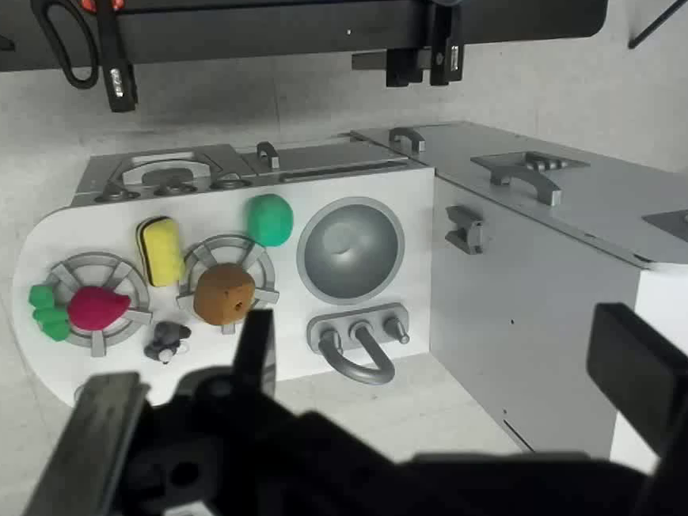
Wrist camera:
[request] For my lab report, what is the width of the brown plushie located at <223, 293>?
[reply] 0.081m.
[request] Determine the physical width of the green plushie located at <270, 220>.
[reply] 0.064m.
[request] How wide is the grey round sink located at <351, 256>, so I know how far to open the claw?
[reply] 0.161m.
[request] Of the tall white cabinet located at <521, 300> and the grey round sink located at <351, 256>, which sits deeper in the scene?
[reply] The grey round sink.
